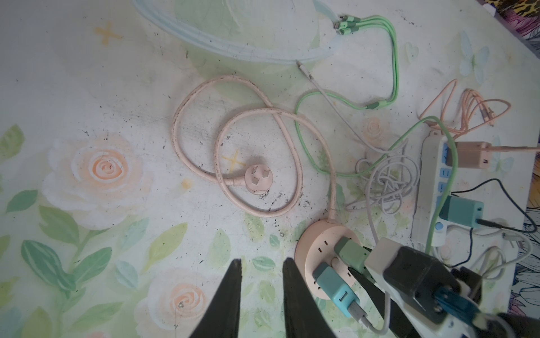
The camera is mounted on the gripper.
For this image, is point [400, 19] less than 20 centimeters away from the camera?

no

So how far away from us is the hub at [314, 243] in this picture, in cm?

26.3 centimeters

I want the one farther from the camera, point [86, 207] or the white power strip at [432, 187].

the white power strip at [432, 187]

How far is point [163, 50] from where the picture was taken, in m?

0.220 meters

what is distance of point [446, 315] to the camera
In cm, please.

14.6 centimeters

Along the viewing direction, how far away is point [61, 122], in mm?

193 millimeters

